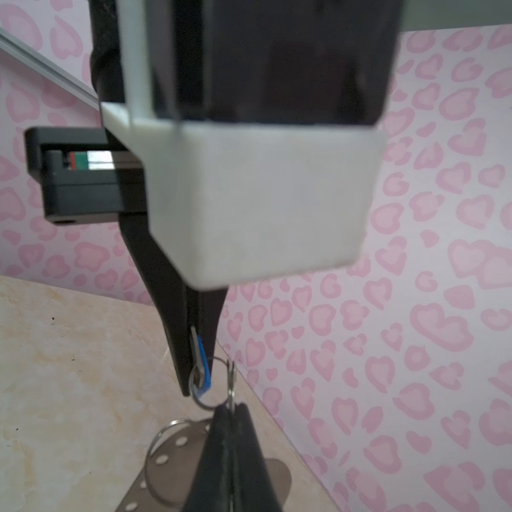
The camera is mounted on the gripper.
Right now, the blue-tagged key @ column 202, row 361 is 0.027 m from the gripper tips.
